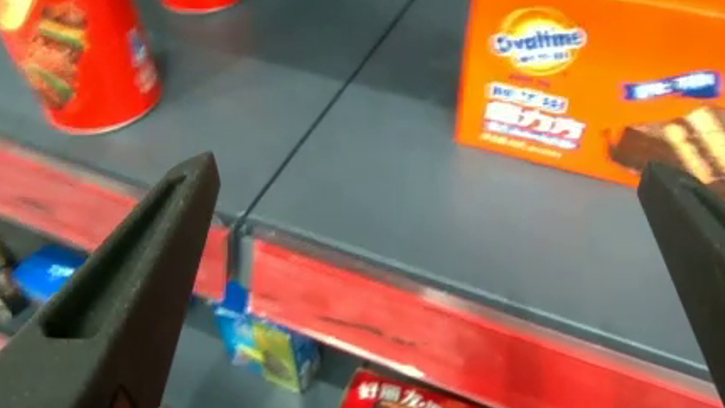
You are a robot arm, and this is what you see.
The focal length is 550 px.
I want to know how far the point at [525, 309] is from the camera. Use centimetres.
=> About 23.7 centimetres.
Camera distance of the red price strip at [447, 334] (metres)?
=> About 0.245 metres.
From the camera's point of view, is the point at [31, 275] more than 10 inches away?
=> Yes.
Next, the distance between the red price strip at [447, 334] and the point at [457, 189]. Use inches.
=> About 3.0 inches.
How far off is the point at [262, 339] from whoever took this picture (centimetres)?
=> About 59.7 centimetres.
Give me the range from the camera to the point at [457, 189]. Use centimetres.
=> About 28.5 centimetres.
